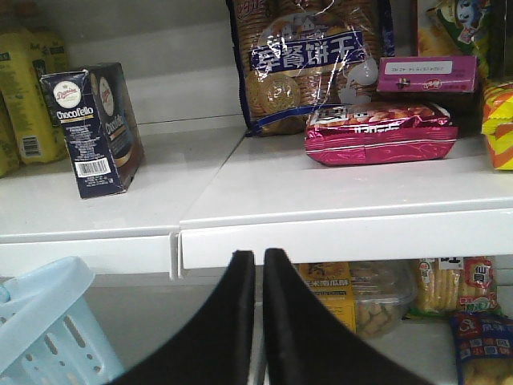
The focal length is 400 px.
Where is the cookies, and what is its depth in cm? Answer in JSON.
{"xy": [92, 129], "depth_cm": 36.9}
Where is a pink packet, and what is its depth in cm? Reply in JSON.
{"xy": [377, 132], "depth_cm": 33.7}
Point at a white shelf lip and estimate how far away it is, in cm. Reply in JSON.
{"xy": [337, 234], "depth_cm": 26.7}
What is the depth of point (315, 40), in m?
0.485
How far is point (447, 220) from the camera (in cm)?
25.3
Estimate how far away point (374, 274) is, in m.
0.564
